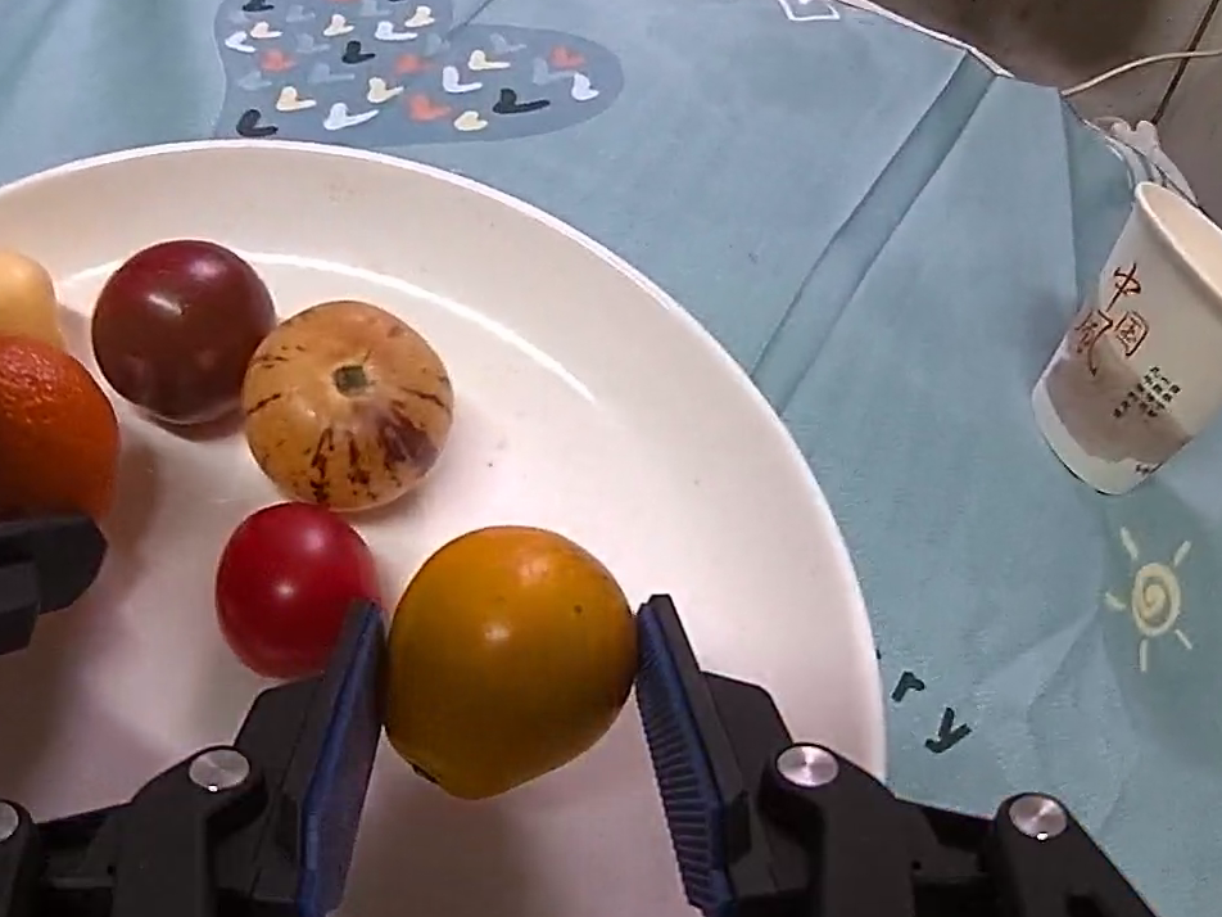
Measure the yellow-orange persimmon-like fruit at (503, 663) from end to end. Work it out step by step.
Physical size: about 3.6 cm
Endpoints: (403, 591), (603, 735)
Size in the image = sqrt((603 - 403)^2 + (735 - 591)^2) = 246 px
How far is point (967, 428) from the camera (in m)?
0.211
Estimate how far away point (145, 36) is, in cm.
26.6
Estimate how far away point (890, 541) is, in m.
0.184
